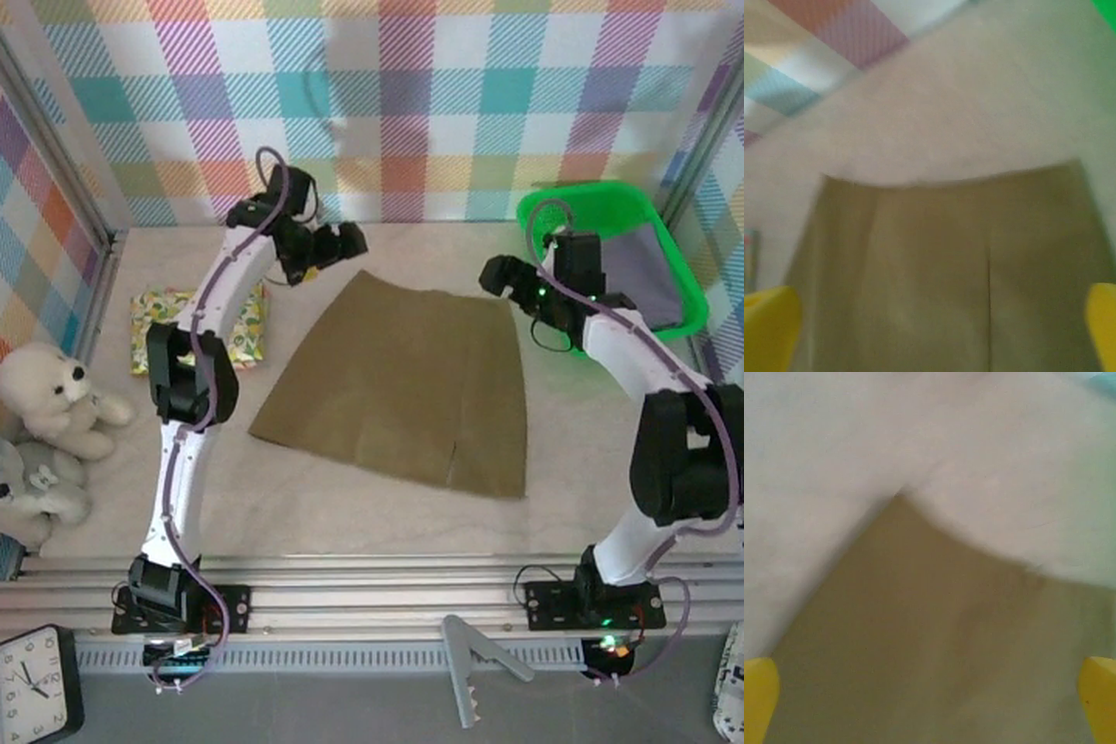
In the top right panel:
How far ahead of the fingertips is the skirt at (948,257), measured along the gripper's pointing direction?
15.4 centimetres
